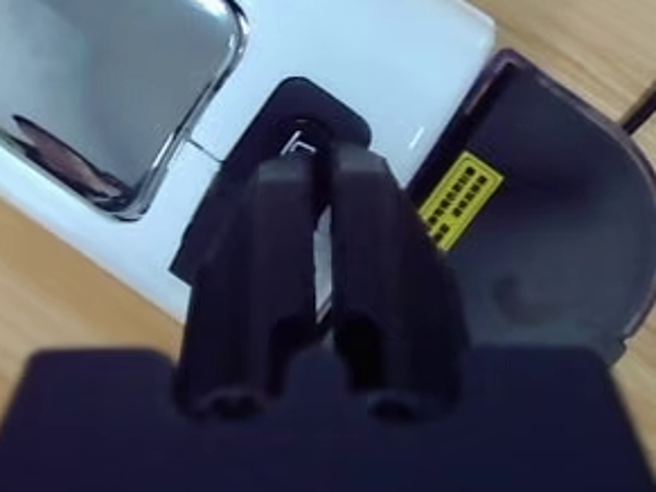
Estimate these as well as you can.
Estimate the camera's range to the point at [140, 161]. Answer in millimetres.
That's 129 mm.

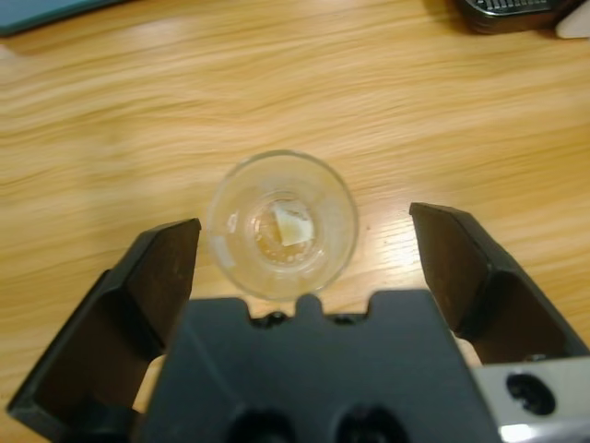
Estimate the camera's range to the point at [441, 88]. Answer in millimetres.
That's 217 mm.

